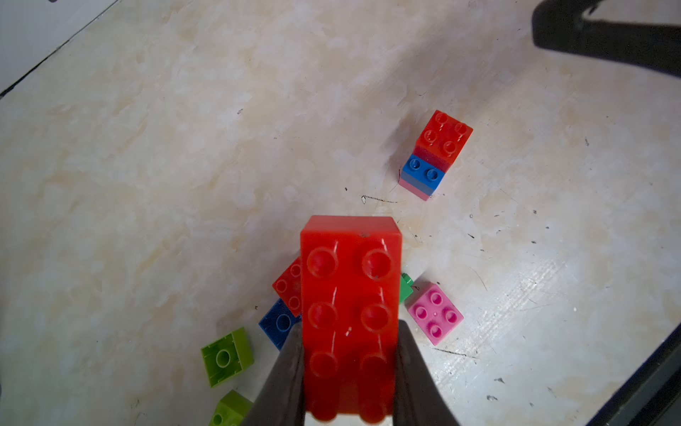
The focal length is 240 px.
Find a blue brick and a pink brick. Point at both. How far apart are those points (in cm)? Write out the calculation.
Blue brick: pixel (422, 173), depth ≈ 19.6 cm
Pink brick: pixel (433, 311), depth ≈ 19.2 cm
Offset in the image plane ≈ 10.5 cm
Depth offset = 19.6 - 19.2 = 0.4 cm
Total distance = sqrt(offset in the image plane^2 + depth offset^2) = sqrt(10.5^2 + 0.4^2) = 10.5 cm
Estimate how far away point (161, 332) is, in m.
0.239
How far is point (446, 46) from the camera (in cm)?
26.3
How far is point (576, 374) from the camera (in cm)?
18.6
